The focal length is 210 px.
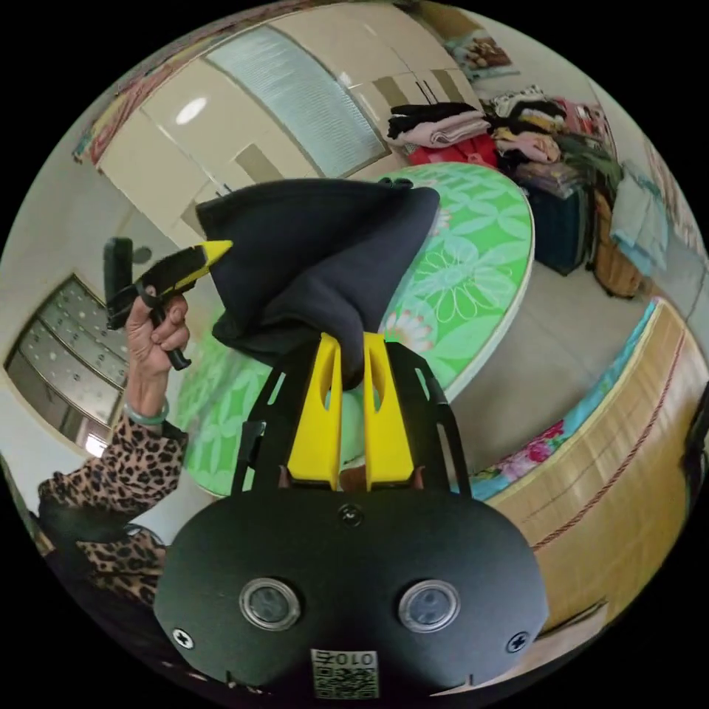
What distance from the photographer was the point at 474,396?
927 mm

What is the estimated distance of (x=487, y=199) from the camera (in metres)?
0.213

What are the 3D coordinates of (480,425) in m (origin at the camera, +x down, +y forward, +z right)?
(0.287, 0.839, 0.581)

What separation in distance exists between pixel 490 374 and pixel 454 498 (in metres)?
1.106

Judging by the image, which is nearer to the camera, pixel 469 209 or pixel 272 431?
pixel 272 431

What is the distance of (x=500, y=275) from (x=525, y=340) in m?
1.071

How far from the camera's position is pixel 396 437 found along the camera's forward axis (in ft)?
0.229

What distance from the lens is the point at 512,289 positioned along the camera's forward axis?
0.450ft

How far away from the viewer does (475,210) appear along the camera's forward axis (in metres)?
0.215

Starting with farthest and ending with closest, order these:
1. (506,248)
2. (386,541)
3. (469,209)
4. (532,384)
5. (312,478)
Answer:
(532,384) → (469,209) → (506,248) → (312,478) → (386,541)

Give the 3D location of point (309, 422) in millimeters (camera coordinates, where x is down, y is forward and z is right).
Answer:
(22, 74, -17)

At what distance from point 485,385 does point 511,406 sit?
0.558 feet

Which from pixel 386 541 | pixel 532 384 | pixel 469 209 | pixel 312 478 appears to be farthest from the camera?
pixel 532 384

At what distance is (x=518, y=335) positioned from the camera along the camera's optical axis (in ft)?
3.016

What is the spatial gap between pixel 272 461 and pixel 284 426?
0.046ft

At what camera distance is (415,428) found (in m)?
0.073

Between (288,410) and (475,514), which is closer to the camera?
(475,514)

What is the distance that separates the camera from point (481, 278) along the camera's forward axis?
0.163 metres

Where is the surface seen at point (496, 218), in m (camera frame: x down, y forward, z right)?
(-0.182, 0.186, 0.178)

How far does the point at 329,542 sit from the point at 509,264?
9.07 inches

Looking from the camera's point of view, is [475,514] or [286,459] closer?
[475,514]

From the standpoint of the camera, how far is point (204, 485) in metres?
0.214
